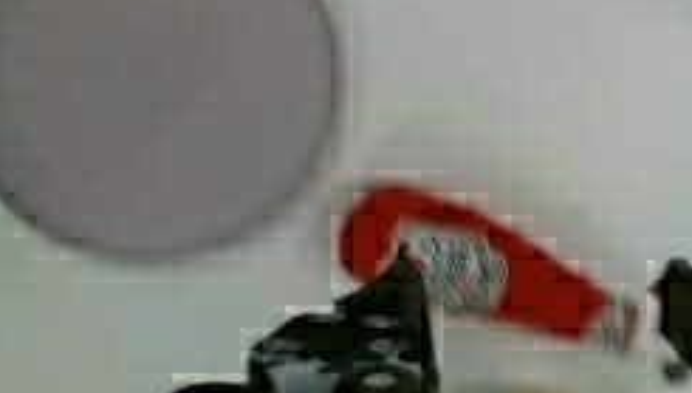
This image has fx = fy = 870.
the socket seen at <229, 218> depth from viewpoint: Not in the image.
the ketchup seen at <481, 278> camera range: 54.6 centimeters.
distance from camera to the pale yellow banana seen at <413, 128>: No pale yellow banana in this image.
